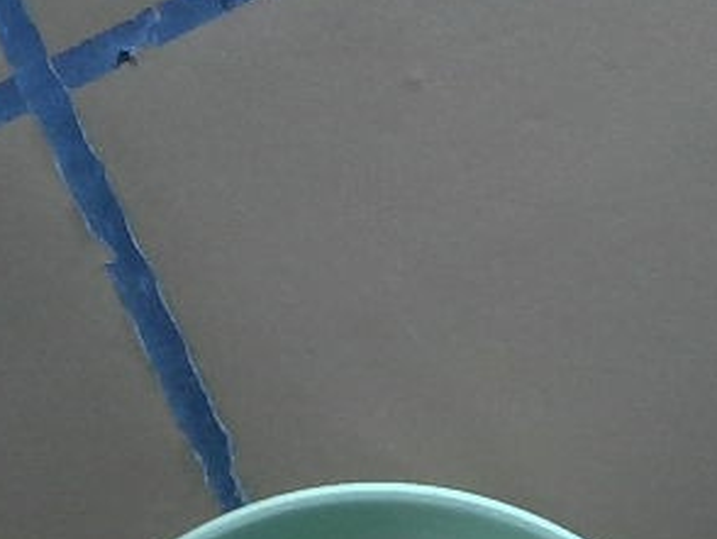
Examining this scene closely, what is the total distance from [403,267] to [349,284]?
0.01 m

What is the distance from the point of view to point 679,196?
25.3 centimetres

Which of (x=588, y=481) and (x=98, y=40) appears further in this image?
(x=98, y=40)

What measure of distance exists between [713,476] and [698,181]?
6.5cm

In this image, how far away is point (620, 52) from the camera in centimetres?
25.9

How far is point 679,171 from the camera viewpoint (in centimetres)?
25.4

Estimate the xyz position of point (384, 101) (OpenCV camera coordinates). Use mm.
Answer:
(6, -39, 260)

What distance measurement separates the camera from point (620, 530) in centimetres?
24.0

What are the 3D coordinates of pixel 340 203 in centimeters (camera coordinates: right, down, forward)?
(-0.4, -1.5, 25.7)

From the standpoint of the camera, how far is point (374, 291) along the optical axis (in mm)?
253

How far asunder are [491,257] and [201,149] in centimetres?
7.1

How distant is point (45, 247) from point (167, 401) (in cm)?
4.6

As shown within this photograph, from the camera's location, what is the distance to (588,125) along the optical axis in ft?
0.84

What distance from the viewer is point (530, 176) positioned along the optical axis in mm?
255

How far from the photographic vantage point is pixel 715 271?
249 millimetres

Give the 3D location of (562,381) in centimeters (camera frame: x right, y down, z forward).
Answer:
(4.5, 2.5, 24.7)

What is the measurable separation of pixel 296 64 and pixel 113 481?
10.3 centimetres

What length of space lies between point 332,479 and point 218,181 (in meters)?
0.07

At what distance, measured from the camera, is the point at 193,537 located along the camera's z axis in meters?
0.19
